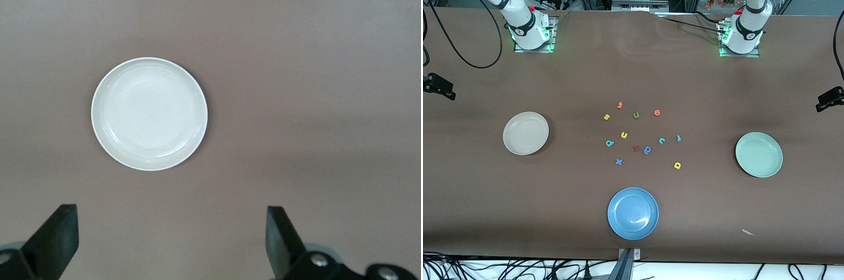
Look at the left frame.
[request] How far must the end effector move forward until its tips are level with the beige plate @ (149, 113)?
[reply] ~15.7 in
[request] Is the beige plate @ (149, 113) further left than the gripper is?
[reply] Yes
